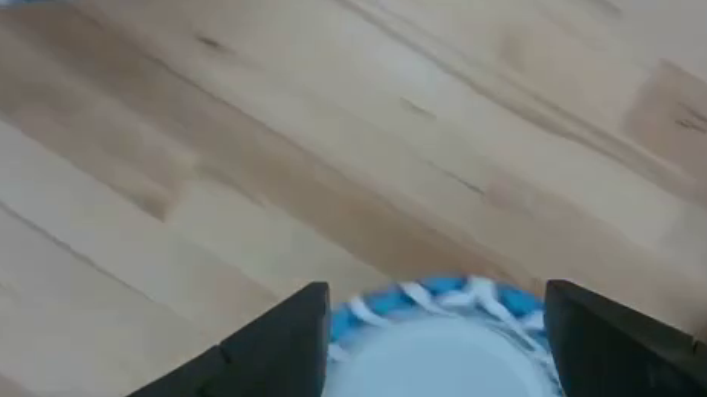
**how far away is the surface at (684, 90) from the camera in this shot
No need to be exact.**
approx. 25 centimetres

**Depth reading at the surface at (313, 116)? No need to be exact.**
approx. 28 centimetres

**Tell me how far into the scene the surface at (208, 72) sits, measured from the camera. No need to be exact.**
approx. 28 centimetres

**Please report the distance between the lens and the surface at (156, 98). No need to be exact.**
approx. 29 centimetres

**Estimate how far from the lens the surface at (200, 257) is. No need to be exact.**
approx. 29 centimetres

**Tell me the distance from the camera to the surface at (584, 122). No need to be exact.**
approx. 25 centimetres

